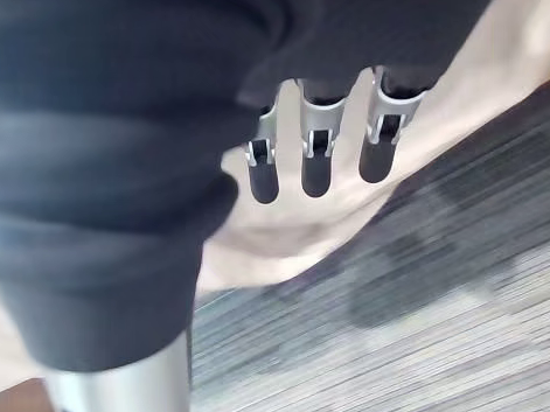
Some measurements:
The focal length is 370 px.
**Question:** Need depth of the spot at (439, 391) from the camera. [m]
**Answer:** roughly 0.496 metres

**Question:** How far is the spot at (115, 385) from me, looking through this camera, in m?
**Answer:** roughly 0.095 metres

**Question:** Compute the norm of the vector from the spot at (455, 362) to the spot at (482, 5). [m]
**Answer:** roughly 0.522 metres

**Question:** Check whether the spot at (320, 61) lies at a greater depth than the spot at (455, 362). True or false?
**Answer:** false

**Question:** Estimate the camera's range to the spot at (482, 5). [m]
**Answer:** roughly 0.095 metres

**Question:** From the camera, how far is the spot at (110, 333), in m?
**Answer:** roughly 0.087 metres

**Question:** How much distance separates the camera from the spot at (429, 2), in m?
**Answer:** roughly 0.085 metres

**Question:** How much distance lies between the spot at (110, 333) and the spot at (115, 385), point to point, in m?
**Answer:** roughly 0.020 metres

